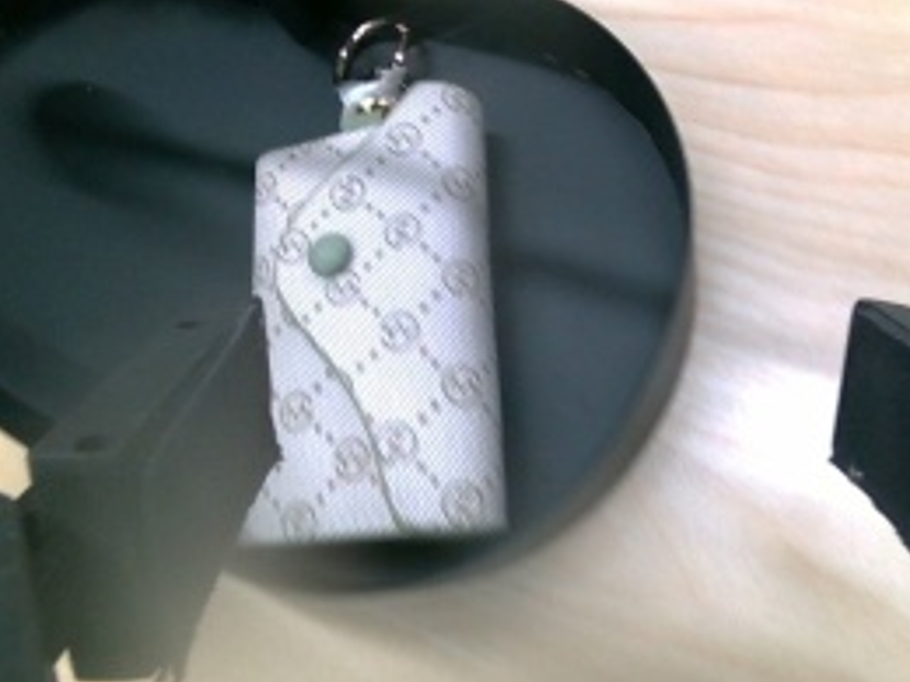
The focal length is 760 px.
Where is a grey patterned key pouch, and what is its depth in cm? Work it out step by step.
Location: (369, 197)
Endpoints: (358, 130), (374, 535)
Size in pixels = √((374 - 358)² + (535 - 130)²) = 405 px
Real size ≈ 9.4 cm
Depth = focal length × real size / size in pixels = 760 × 9.4 / 405 = 17.6 cm
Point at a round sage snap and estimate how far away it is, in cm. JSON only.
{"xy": [330, 257], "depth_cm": 17.2}
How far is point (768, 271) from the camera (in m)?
0.174
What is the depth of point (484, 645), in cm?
16.3
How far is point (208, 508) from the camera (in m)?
0.079
